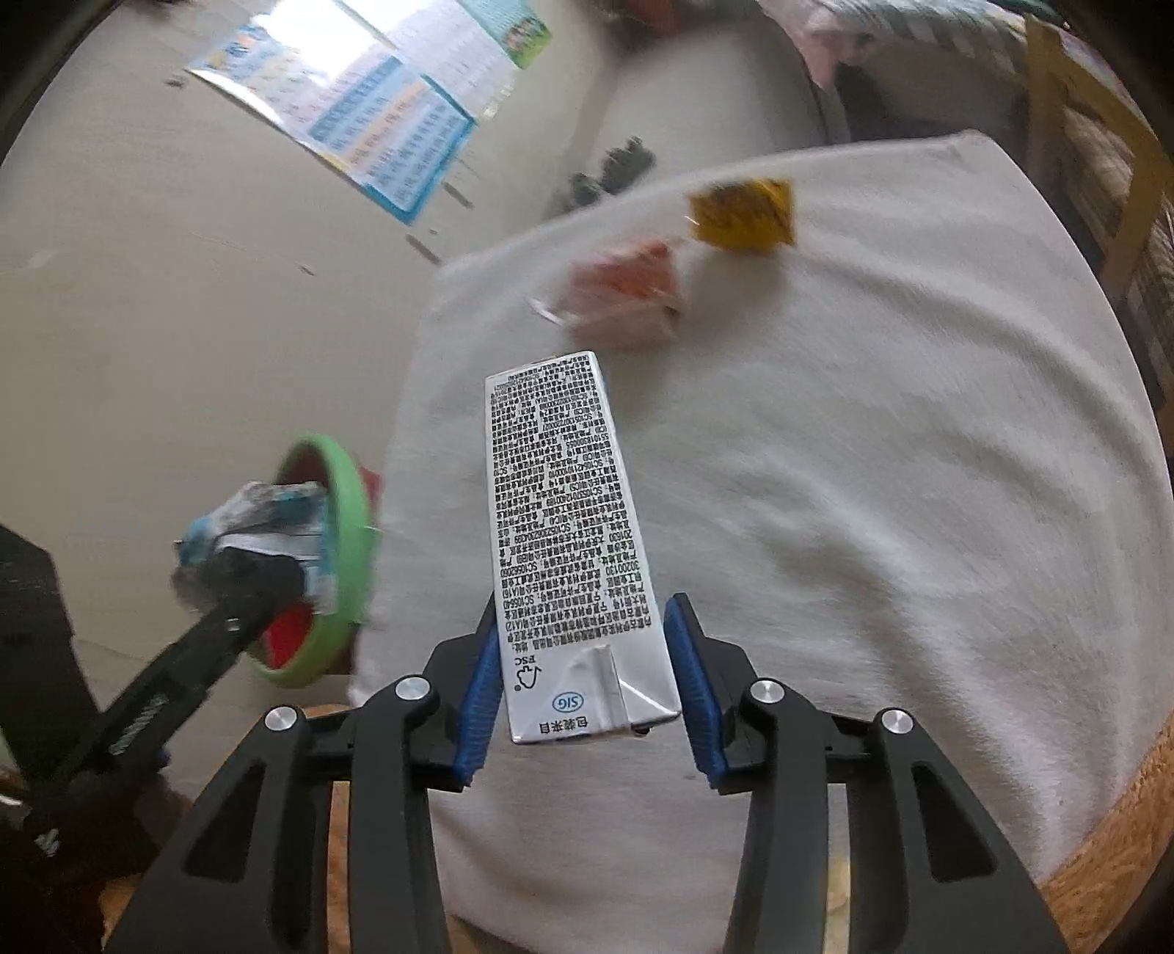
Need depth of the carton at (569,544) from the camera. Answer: 0.106 m
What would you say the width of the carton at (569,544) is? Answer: 0.036 m
